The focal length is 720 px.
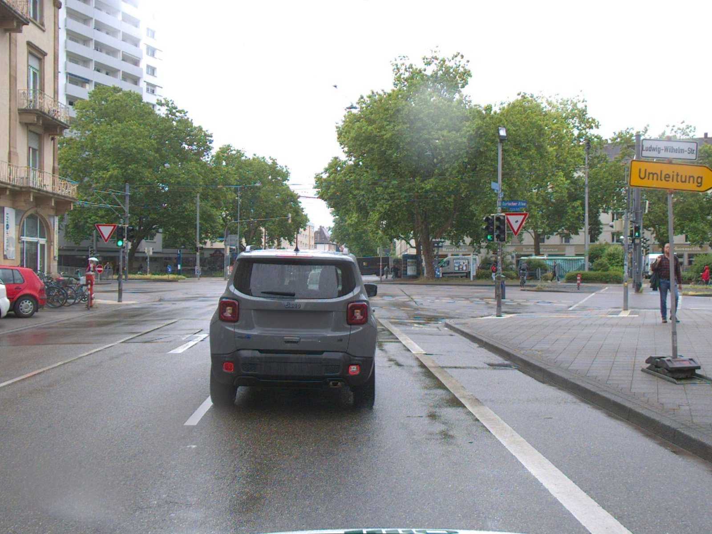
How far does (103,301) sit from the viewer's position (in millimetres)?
30171

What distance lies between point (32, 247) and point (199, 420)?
32.0 meters

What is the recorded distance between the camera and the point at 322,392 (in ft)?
23.2

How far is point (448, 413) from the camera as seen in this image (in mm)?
7647

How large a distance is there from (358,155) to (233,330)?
65810mm

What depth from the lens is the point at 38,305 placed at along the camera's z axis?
838 inches

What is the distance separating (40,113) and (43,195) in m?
3.66

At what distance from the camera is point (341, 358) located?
7.01 metres

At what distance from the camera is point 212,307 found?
7.12 meters

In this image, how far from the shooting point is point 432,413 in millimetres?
7728

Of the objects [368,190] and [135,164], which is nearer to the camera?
[368,190]

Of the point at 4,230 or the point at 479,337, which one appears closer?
the point at 479,337

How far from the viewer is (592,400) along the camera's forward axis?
8666mm

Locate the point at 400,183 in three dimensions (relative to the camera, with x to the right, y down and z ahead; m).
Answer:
(4.05, -7.24, 65.23)

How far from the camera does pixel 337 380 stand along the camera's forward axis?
696cm

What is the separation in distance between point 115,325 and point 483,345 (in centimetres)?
1064

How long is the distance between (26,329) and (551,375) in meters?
13.9

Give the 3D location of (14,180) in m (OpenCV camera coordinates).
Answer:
(-15.26, -3.69, 32.19)

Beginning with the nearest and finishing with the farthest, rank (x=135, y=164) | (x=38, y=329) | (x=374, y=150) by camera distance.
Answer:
1. (x=38, y=329)
2. (x=374, y=150)
3. (x=135, y=164)

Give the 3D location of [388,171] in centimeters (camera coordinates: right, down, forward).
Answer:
(293, -827, 6541)

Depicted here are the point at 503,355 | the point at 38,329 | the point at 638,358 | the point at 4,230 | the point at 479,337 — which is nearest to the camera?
the point at 638,358

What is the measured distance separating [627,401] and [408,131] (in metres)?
58.1
